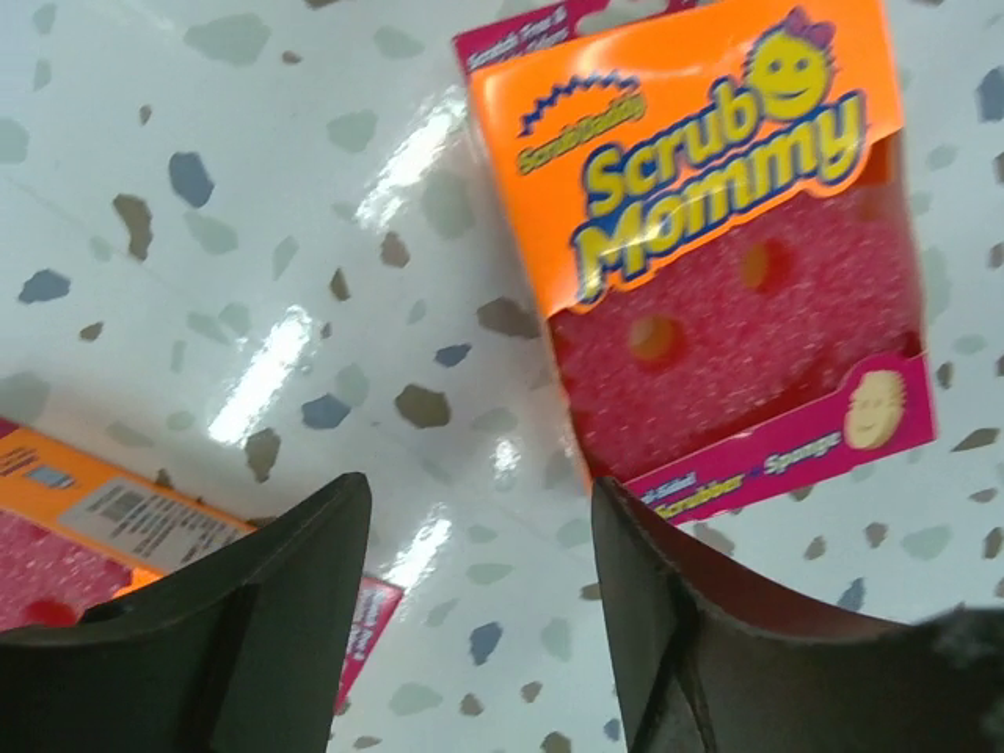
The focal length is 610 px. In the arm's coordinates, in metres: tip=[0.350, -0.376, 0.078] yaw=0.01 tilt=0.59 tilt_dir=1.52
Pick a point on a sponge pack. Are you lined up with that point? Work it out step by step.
Sponge pack: at (695, 163)
Where the gripper would land: (478, 408)
Offset right in the image ≈ 0.054 m
Offset up in the image ≈ 0.076 m
Image right, in the arm's axes = (cos(yaw), sin(yaw)) = (cos(0.01), sin(0.01)) = (1.000, 0.010)
Image up, in the arm's axes = (-sin(yaw), cos(yaw)) = (-0.010, 1.000)
Move = offset right × image right + offset up × image up = 0.054 × (1.000, 0.010) + 0.076 × (-0.010, 1.000) = (0.053, 0.077) m
Target = tip + move = (0.350, -0.376) + (0.053, 0.077) = (0.403, -0.299) m
Distance to move = √(0.053² + 0.077²) = 0.093 m
Lined up (within 0.02 m)? 0.093 ≥ 0.02, so no
